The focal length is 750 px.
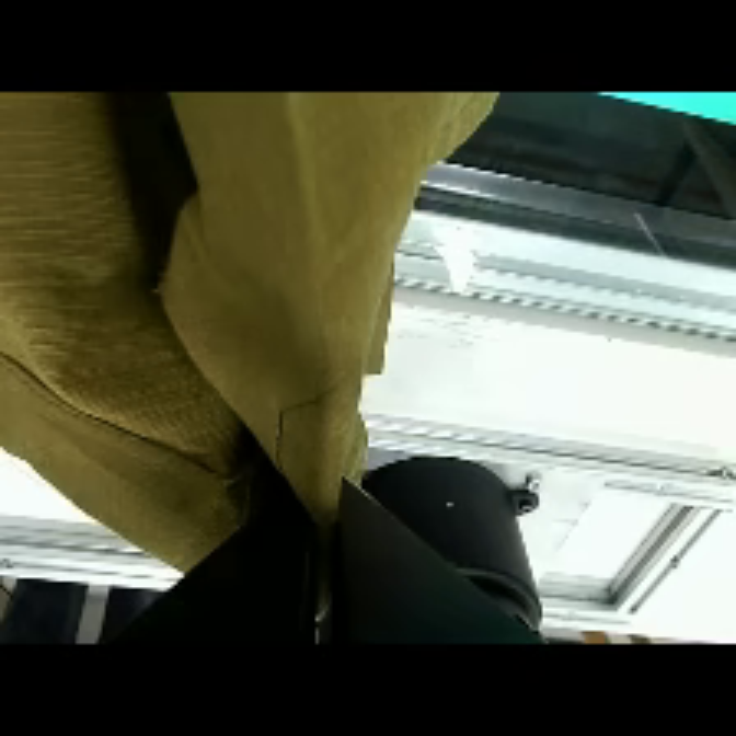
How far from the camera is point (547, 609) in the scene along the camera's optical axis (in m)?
0.524

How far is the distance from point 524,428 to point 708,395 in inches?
3.83

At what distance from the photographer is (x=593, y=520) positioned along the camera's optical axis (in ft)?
1.544

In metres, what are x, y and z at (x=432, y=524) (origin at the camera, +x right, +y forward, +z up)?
(0.060, 0.404, -0.062)

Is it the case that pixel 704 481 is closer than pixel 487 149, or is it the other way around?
pixel 487 149

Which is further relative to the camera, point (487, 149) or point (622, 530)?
point (622, 530)

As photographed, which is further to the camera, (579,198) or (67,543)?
(67,543)

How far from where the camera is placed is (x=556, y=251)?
1.135 feet

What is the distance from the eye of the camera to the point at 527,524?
47.0cm

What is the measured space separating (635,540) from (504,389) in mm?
167

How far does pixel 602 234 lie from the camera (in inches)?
13.46

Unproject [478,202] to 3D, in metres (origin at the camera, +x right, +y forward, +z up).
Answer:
(0.069, 0.329, 0.090)

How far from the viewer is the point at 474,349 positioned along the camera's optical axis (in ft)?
1.245

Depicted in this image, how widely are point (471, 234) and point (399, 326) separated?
2.24 inches

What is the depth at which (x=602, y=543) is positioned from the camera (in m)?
0.488

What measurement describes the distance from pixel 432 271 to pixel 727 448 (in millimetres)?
215

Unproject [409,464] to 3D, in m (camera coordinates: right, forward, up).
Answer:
(0.051, 0.430, -0.032)

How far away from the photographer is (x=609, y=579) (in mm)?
515

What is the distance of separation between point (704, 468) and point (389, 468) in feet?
0.607

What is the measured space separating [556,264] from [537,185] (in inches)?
1.57

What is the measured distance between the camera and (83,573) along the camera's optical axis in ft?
1.615
